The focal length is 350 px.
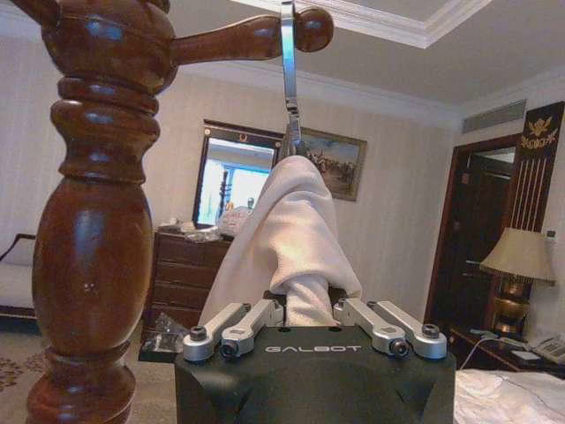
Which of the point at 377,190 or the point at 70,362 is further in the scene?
the point at 377,190

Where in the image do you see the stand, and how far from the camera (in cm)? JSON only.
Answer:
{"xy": [88, 247], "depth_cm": 23.6}

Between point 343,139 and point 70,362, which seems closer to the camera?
point 70,362

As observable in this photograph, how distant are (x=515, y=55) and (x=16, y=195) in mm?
4045

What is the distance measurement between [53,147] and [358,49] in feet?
8.78

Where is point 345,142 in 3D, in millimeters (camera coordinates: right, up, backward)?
(604, 727, -3422)

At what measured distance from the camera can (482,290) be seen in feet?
10.89

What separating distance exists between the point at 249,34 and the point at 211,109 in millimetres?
3121

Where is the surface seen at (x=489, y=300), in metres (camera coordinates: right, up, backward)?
(1.684, -0.691, -2.834)

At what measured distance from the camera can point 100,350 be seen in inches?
9.96

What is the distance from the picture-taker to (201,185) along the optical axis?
315.6cm

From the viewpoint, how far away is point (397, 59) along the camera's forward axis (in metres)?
2.72

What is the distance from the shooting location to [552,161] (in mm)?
2460

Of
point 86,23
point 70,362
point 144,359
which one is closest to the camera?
point 86,23

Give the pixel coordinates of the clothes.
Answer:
[292, 230]

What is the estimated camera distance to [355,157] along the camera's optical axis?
11.319ft

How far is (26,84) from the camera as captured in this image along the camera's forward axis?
290.7 centimetres

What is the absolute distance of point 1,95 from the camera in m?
2.88

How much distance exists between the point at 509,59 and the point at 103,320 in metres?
3.07
